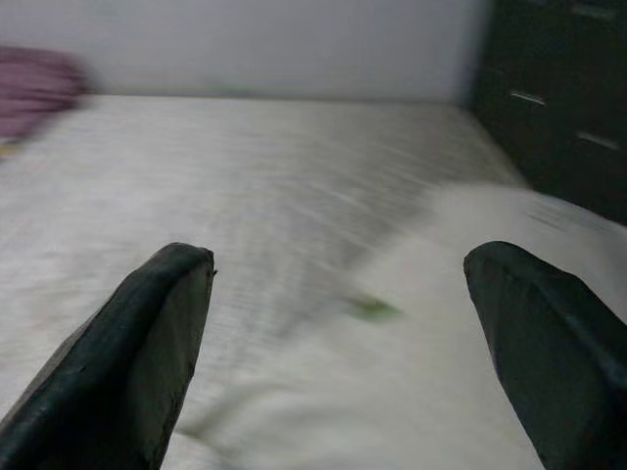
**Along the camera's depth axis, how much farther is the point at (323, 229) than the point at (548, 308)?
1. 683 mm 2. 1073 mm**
1.

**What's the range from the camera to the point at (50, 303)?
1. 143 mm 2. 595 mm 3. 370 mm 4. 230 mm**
2.

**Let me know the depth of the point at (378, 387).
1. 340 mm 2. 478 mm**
1.

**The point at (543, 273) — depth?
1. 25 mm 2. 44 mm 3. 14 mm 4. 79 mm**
4.

